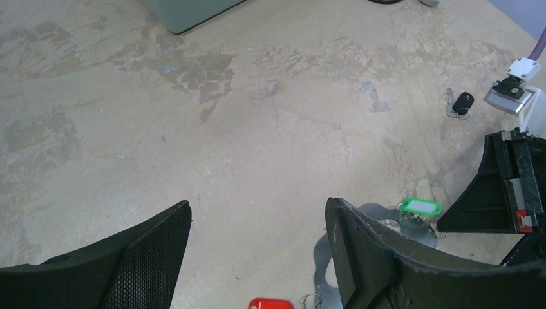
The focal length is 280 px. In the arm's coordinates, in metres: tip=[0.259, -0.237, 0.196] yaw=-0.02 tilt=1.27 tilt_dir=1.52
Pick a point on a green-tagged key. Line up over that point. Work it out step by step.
Green-tagged key: pixel (420, 206)
Where the gripper would land: (255, 244)
Offset right in the image ≈ 0.202 m
Offset up in the image ≈ 0.045 m
Image right, in the arm's axes = (cos(yaw), sin(yaw)) = (cos(-0.02), sin(-0.02)) = (1.000, -0.020)
Image up, in the arm's axes = (-sin(yaw), cos(yaw)) = (0.020, 1.000)
Move = offset right × image right + offset up × image up = 0.202 × (1.000, -0.020) + 0.045 × (0.020, 1.000) = (0.203, 0.041) m
Target = tip + move = (0.259, -0.237) + (0.203, 0.041) = (0.462, -0.196) m
Distance to move = √(0.203² + 0.041²) = 0.207 m
Lined up to begin with (within 0.02 m)? 0.207 ≥ 0.02, so no
